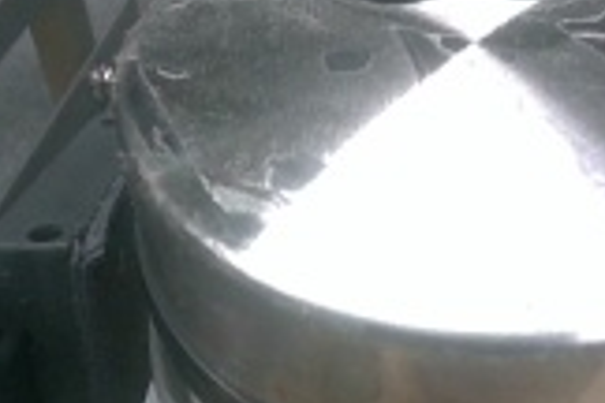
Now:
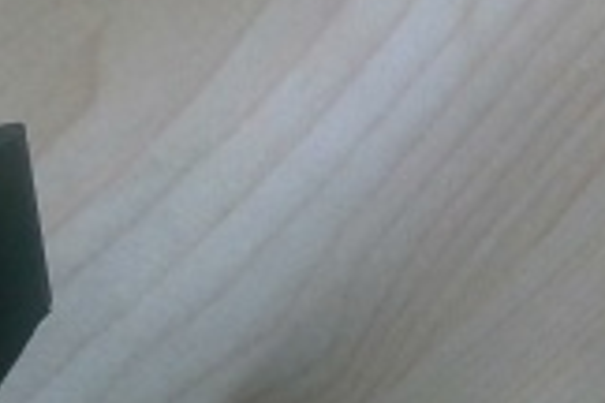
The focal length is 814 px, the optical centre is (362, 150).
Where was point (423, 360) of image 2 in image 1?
out of view
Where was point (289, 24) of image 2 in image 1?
out of view
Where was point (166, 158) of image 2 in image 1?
out of view
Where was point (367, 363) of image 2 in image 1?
out of view
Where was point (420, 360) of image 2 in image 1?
out of view
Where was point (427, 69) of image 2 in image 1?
out of view
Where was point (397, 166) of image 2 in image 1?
out of view
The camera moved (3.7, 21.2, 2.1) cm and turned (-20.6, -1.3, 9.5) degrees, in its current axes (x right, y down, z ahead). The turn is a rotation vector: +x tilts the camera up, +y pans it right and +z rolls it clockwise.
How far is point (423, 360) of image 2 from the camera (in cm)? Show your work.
Match in image 1: out of view, so can't triangulate
Estimated depth ≈ 14.9 cm
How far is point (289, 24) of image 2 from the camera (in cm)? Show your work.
Match in image 1: out of view, so can't triangulate
Estimated depth ≈ 18.1 cm
